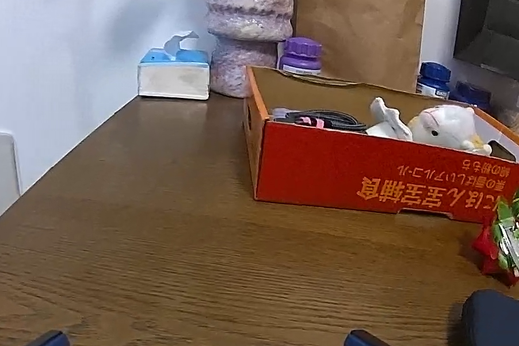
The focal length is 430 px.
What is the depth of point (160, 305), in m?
0.25
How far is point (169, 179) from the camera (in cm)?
38.4
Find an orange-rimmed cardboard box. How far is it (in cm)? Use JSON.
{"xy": [301, 164], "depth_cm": 33.5}
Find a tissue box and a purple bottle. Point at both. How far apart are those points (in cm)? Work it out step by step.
Tissue box: at (173, 71), depth ≈ 58.2 cm
Purple bottle: at (301, 55), depth ≈ 57.0 cm
Offset across the image ≈ 18.4 cm
Depth offset = 58.2 - 57.0 = 1.2 cm
Total distance = √(offset across the image² + depth offset²) = √(18.4² + 1.2²) = 18.4 cm
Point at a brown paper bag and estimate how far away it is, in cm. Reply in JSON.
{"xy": [358, 1], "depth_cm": 55.6}
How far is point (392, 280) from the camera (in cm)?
27.9
